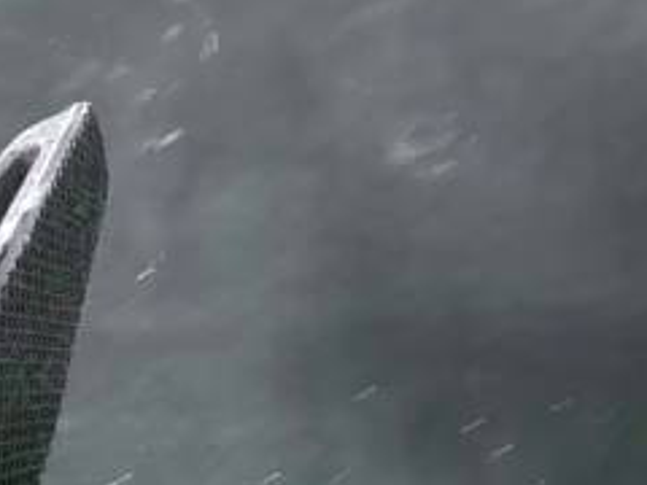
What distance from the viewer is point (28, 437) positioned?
9.8 cm

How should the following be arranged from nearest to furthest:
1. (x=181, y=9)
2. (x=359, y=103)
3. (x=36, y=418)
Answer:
(x=36, y=418)
(x=359, y=103)
(x=181, y=9)

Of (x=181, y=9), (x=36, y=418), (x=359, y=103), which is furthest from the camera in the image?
(x=181, y=9)

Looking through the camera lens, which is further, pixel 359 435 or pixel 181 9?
pixel 181 9

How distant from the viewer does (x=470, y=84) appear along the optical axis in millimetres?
244

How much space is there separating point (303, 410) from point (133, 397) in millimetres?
42

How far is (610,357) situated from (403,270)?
0.055 m

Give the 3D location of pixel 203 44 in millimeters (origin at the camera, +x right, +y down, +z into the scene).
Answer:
(-36, -60, 259)

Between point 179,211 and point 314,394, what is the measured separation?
6.2cm

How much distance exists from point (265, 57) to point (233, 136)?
28 mm

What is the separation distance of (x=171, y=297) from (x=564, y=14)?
0.454 feet

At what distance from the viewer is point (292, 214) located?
0.234 m

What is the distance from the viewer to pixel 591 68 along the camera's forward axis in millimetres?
241

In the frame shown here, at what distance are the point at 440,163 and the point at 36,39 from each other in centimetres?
13.2

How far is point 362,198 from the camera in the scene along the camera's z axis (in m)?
0.234

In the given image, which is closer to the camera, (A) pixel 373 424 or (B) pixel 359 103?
(A) pixel 373 424

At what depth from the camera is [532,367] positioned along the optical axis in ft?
0.695

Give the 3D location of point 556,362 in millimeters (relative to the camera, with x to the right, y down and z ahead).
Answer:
(56, 28, 211)

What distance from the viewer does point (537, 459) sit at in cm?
20.4

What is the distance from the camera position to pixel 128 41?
263 mm

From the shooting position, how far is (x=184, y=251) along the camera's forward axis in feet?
0.765

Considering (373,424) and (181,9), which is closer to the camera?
(373,424)

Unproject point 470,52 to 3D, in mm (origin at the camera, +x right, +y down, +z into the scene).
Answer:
(43, -55, 248)
